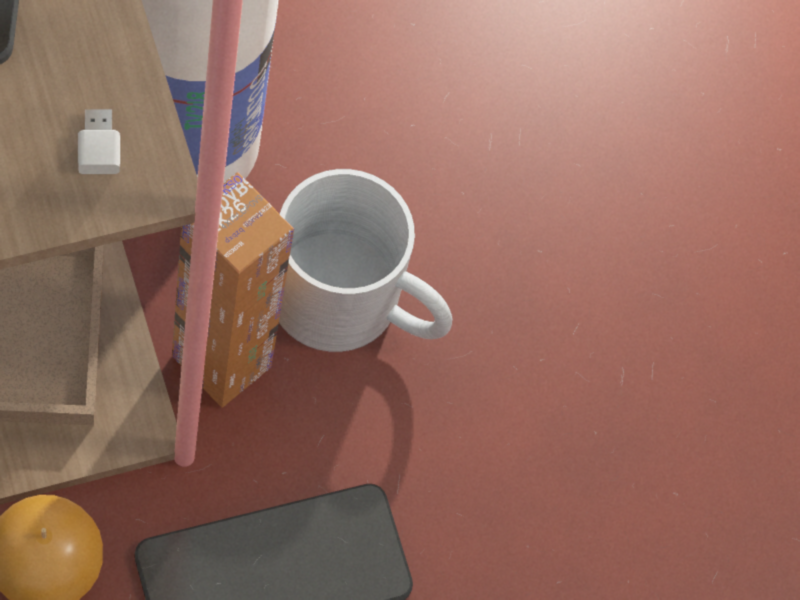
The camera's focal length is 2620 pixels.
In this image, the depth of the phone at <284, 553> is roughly 1.47m.
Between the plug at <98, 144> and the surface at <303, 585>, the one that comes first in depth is the plug at <98, 144>.
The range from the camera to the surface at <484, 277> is 1.56m.
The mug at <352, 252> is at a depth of 1.55m.
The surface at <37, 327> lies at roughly 1.50m from the camera.
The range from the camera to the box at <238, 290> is 1.35m.
